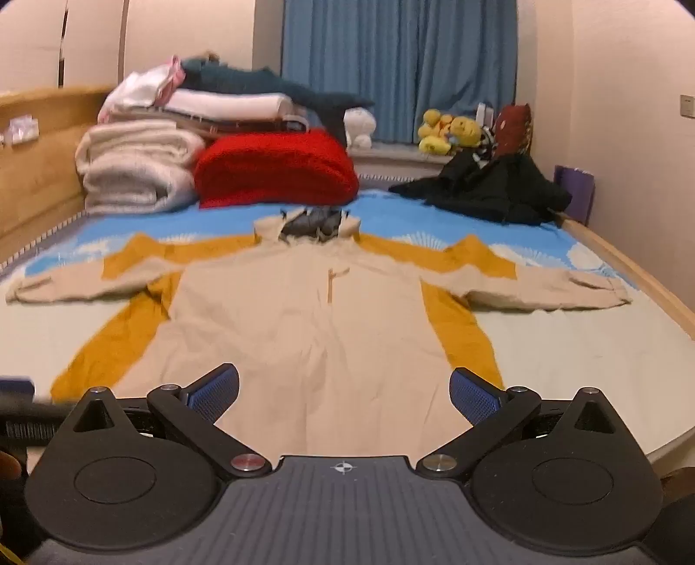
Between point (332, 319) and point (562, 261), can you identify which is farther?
point (562, 261)

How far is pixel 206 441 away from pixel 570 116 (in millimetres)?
2017

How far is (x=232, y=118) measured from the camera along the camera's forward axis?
1020 millimetres

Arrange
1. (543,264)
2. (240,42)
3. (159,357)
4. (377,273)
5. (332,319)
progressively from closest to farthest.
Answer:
(159,357), (332,319), (377,273), (543,264), (240,42)

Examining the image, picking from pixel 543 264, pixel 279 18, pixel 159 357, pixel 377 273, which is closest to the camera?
pixel 159 357

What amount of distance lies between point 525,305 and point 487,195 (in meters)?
0.655

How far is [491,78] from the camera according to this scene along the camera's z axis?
1767 mm

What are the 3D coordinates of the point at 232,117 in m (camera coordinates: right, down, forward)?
(-0.417, -0.641, 1.016)

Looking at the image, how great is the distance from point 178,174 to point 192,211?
0.494ft

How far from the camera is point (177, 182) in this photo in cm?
99.2

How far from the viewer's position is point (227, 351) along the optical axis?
420 millimetres

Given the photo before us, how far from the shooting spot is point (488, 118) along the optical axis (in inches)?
67.50

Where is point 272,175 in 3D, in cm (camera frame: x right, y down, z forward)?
(-25.1, -39.3, 103.2)

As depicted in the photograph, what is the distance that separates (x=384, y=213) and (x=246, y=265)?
570mm

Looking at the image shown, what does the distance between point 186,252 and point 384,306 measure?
19.24 inches

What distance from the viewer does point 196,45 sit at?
1.169m

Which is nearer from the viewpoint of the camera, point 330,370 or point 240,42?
point 330,370

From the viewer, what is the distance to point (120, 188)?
1.007m

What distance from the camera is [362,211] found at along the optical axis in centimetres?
105.1

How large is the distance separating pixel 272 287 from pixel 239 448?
0.525m

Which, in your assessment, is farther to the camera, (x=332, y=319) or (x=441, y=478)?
(x=332, y=319)

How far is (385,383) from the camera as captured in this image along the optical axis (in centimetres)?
41.2

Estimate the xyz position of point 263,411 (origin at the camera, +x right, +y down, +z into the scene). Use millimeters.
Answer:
(-94, 135, 343)
